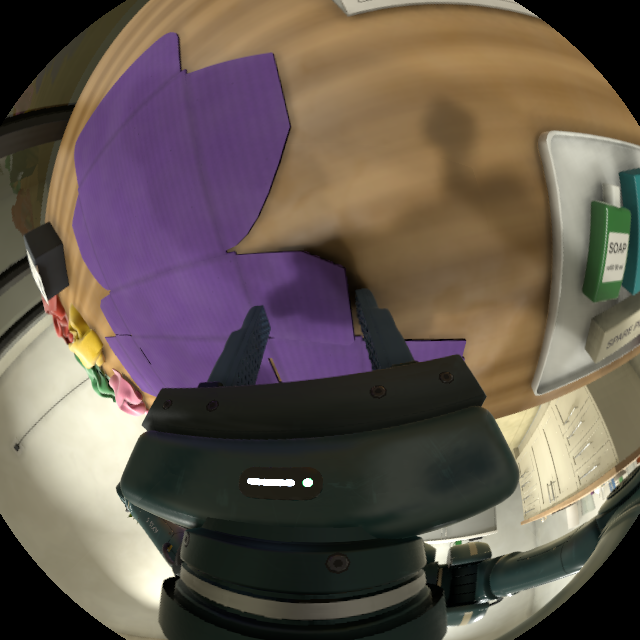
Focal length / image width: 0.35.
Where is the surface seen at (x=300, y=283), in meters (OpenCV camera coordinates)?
(-0.013, -0.023, 0.143)

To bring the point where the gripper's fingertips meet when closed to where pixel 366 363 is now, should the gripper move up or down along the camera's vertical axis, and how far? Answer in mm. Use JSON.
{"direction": "down", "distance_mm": 42}

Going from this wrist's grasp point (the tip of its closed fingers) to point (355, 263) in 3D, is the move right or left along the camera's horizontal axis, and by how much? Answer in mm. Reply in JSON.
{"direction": "right", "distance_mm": 29}

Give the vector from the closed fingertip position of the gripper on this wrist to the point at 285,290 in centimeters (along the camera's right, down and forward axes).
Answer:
(-1.7, -1.3, -0.2)

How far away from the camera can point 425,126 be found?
81mm

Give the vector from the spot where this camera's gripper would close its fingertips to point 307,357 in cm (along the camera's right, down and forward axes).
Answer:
(-0.4, 3.9, 3.8)

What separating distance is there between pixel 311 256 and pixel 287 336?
72 mm

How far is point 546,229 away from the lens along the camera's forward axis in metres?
0.086

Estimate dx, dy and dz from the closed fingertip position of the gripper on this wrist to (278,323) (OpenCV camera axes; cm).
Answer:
(-2.6, 1.0, 1.9)

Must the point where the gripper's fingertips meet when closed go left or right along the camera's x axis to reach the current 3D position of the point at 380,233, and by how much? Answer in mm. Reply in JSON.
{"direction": "right", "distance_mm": 42}

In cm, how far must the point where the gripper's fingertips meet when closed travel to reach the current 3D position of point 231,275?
6.8

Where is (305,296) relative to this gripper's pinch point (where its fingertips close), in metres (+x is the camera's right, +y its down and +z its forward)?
(-0.003, -0.009, -0.005)

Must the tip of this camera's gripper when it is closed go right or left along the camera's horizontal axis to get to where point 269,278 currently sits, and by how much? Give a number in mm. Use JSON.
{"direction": "left", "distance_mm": 28}

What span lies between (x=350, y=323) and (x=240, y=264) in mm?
89

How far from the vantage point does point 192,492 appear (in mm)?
36

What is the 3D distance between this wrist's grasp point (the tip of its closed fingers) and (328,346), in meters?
0.040

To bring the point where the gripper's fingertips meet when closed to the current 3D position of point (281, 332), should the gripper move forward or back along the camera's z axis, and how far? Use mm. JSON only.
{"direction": "forward", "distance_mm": 24}

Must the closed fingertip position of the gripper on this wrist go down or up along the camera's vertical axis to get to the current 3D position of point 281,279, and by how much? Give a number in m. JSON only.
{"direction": "up", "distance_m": 0.020}

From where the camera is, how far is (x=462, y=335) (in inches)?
5.79

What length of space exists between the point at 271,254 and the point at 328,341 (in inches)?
2.86
